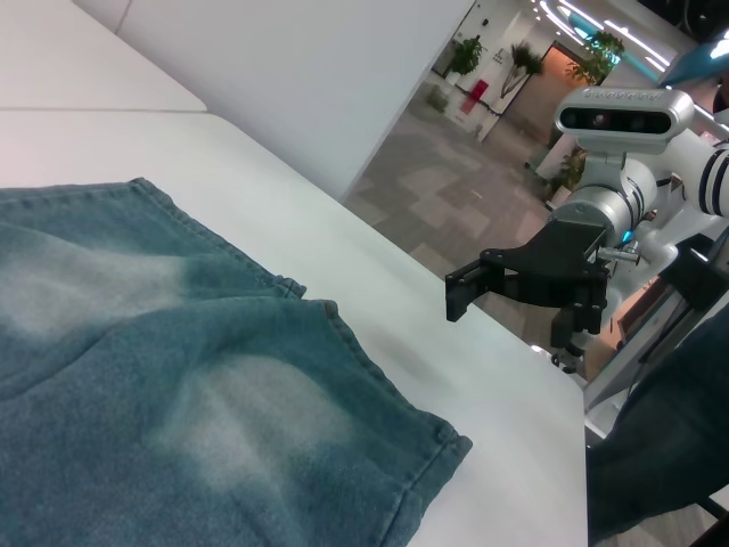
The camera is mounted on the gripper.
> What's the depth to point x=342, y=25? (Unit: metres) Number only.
0.859
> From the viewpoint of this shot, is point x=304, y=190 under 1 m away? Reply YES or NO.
YES
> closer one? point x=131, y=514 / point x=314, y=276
point x=131, y=514
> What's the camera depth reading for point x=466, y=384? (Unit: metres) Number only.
0.629
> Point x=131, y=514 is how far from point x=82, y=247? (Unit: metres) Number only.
0.210
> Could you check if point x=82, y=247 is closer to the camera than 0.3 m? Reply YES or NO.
NO
